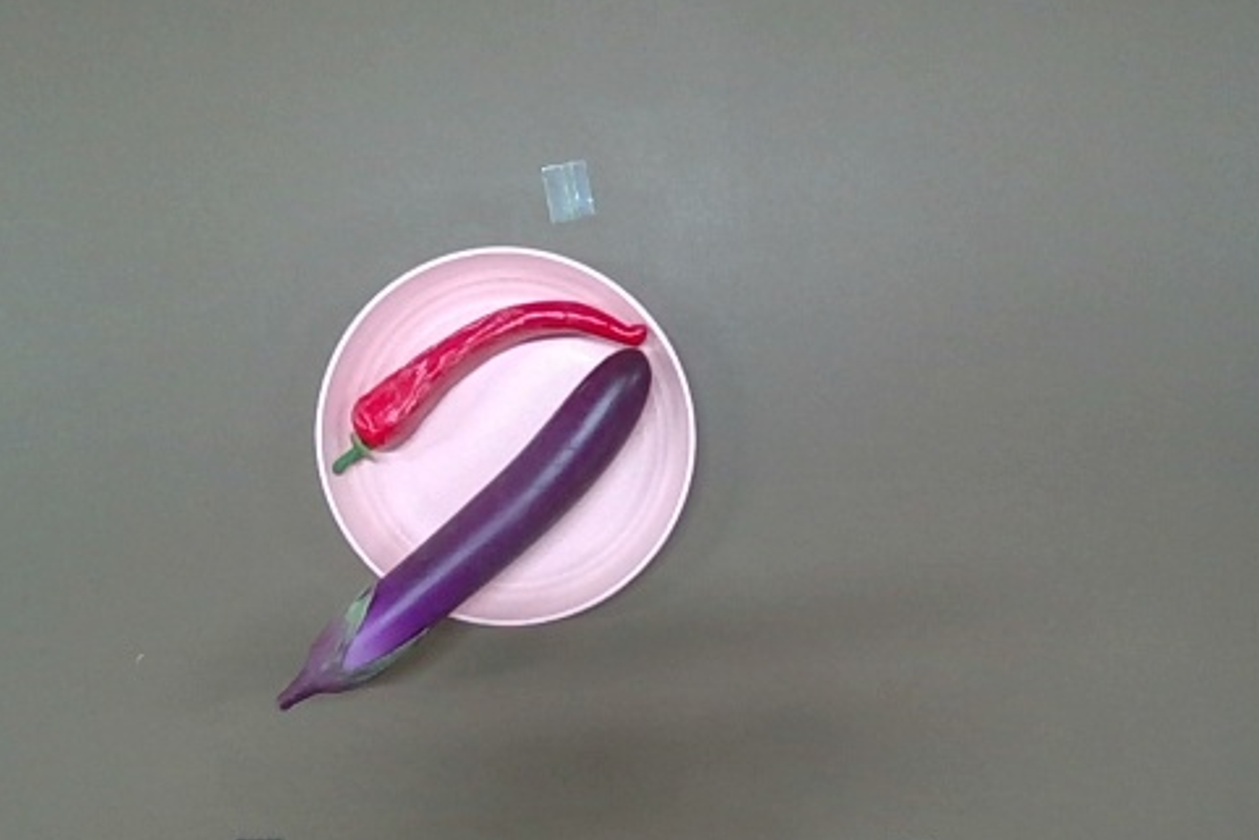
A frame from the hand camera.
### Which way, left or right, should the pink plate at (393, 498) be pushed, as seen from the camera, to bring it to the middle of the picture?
right

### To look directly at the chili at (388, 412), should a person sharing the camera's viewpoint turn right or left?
left

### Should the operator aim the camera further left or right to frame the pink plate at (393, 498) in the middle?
left

